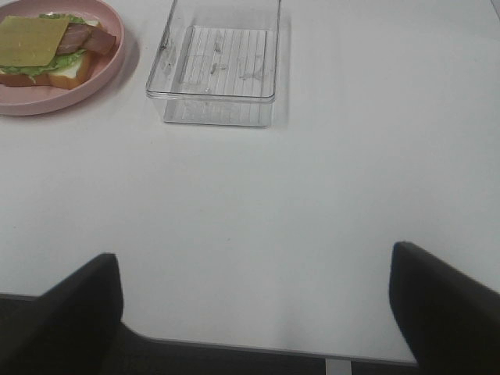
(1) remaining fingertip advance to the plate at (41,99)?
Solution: The approach-axis offset between the TCP and the plate at (41,99) is 0.347m.
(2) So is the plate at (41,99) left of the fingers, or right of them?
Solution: To bring the tool in line with the plate at (41,99), nudge it left.
